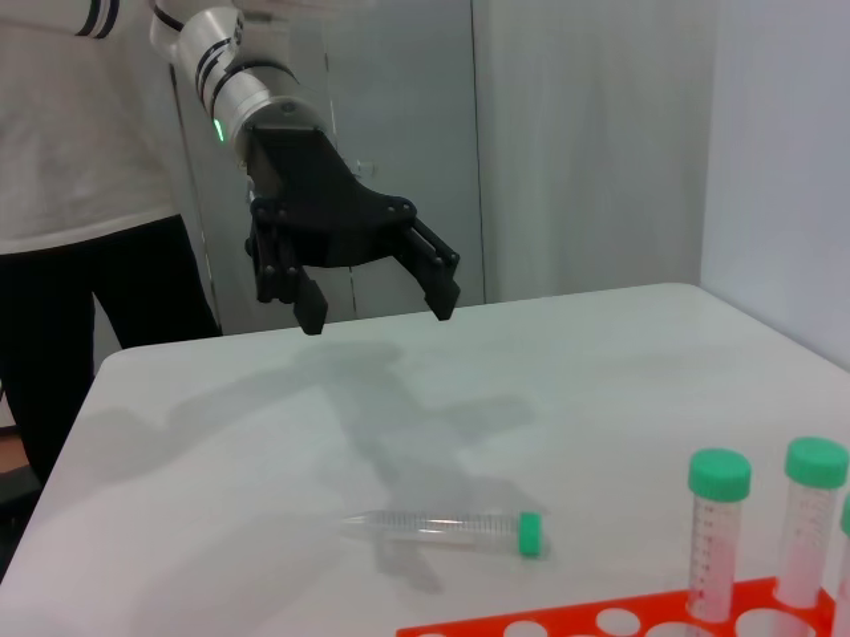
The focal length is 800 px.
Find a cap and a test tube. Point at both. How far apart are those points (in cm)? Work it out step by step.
Cap: pixel (721, 471), depth ~ 29.5 cm
Test tube: pixel (816, 463), depth ~ 30.0 cm
Difference in the image plane ~ 3.7 cm
Depth difference = 30.0 - 29.5 = 0.5 cm
Total distance = sqrt(difference in the image plane**2 + depth difference**2) = sqrt(3.7**2 + 0.5**2) = 3.7 cm
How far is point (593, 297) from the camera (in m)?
0.864
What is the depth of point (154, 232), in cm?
114.8
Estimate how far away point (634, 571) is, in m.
0.442
